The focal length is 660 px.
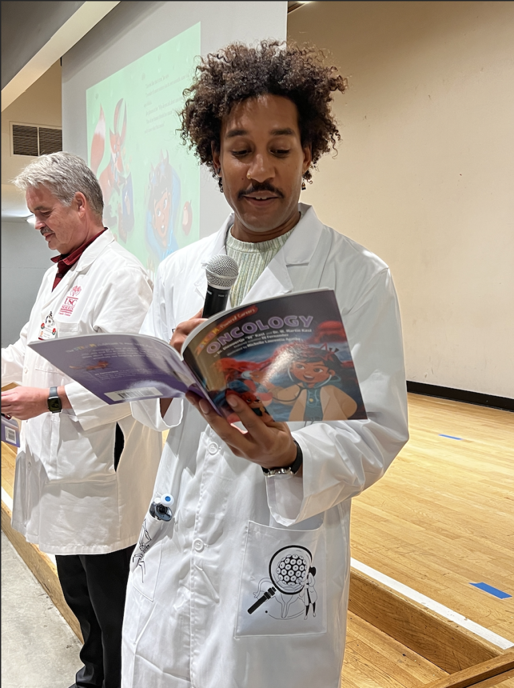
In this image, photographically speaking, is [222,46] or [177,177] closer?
[222,46]

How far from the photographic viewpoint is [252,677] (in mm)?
1071

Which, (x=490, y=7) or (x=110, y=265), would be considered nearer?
(x=110, y=265)

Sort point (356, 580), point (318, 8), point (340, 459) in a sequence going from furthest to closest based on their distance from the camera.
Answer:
point (318, 8)
point (356, 580)
point (340, 459)

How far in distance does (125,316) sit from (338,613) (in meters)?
1.03

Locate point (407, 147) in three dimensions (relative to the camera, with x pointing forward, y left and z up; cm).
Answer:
(657, -149, 194)

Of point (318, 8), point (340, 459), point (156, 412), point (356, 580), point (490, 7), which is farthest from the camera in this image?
point (318, 8)

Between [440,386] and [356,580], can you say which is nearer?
[356,580]

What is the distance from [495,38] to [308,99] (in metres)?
5.25

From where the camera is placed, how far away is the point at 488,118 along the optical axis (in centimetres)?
574

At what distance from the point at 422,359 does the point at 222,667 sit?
5.83 metres

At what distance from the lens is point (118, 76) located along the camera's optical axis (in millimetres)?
3756

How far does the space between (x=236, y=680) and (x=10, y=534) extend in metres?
3.10

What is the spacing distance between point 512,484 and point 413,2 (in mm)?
4881

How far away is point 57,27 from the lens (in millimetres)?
4238

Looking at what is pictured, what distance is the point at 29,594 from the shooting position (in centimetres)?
318

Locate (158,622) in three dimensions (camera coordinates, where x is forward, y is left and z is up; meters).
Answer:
(1.17, 0.17, -0.49)

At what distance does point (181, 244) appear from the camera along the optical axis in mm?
3125

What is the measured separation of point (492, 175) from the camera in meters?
5.75

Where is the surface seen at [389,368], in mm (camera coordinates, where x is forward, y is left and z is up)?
(1022, -204, -38)

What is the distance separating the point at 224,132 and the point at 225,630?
871 millimetres

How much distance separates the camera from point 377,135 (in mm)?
6891

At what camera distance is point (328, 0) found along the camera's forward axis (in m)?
6.55
